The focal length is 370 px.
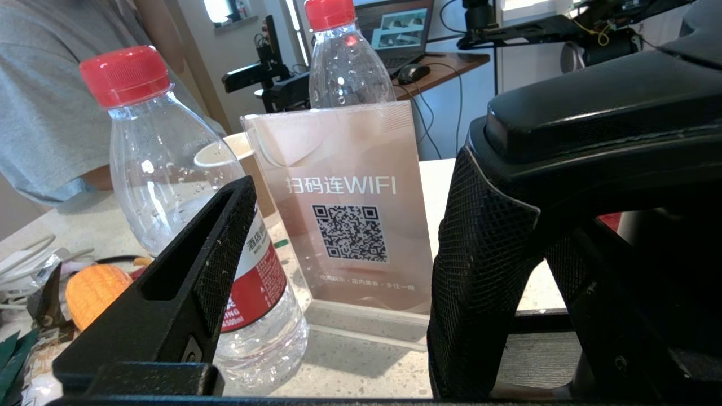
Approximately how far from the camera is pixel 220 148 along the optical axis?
188 millimetres

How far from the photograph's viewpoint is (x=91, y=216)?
0.548 m

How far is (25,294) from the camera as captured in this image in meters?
0.365

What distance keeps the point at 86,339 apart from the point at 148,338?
0.039 feet

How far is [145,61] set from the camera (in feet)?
0.514

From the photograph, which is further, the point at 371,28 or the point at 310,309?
the point at 371,28

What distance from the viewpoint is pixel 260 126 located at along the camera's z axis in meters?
0.211

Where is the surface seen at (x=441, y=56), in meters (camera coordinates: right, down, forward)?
(0.249, -0.472, 1.140)

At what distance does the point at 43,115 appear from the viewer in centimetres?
51.4

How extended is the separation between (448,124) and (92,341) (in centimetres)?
164.3

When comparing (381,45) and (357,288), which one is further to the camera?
(381,45)

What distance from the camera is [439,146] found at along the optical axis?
1.675m

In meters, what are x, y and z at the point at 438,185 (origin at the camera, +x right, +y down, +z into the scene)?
(0.085, -0.025, 0.406)

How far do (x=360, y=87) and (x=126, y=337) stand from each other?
0.721 ft

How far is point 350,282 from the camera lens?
0.262 meters

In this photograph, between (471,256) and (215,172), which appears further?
(215,172)

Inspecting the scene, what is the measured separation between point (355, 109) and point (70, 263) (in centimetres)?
34.5
